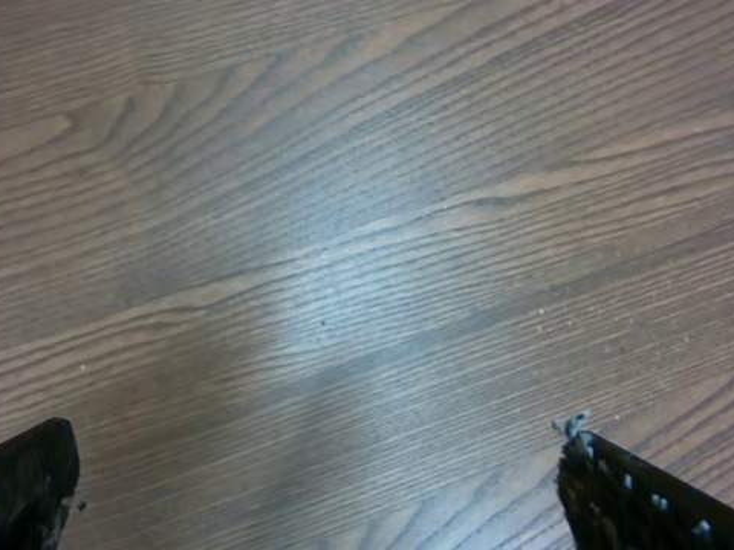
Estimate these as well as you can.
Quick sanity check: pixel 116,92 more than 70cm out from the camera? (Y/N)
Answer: N.
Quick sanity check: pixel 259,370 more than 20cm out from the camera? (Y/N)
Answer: Y.
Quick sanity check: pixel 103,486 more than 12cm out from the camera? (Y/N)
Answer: Y.
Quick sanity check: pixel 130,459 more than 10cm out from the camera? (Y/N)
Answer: Y.
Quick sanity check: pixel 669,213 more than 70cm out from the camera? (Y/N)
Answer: N.
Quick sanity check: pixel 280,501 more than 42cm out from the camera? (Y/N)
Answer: N.
